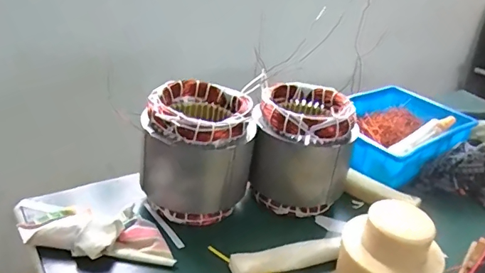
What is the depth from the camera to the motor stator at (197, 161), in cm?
66.0
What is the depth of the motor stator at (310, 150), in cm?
70.7
